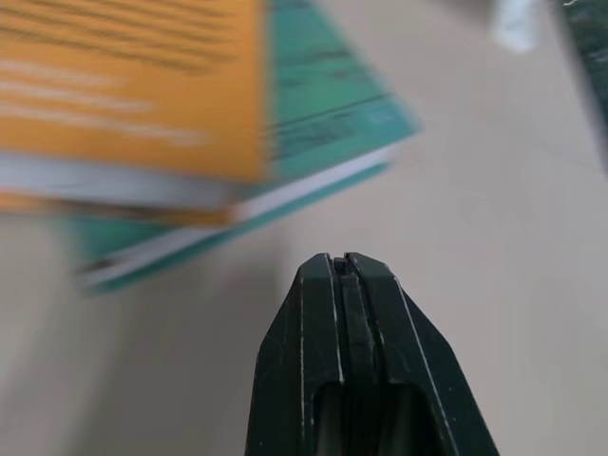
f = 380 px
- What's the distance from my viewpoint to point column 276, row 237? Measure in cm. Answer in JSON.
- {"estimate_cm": 16.3}
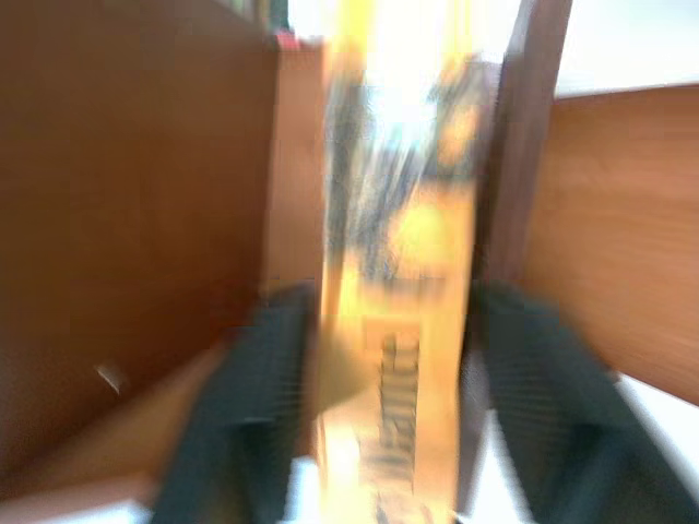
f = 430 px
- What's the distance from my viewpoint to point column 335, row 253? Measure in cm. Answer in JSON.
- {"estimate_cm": 9.0}
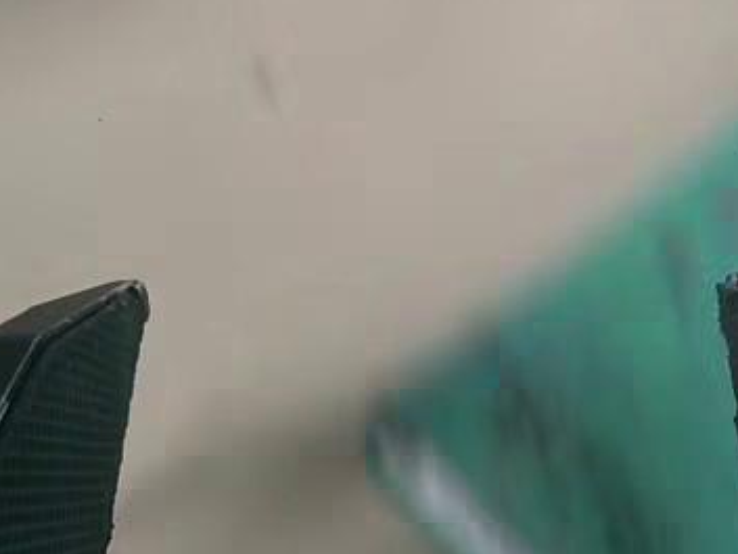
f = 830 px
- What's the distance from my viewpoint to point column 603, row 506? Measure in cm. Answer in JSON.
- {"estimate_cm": 17.5}
